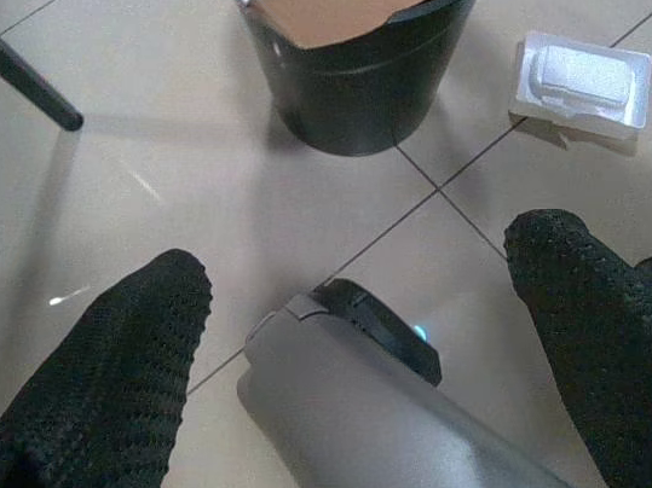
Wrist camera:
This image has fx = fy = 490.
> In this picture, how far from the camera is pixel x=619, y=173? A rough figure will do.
23 in
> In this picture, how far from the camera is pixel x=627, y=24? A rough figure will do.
24 in
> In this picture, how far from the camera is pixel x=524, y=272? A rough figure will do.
4 in
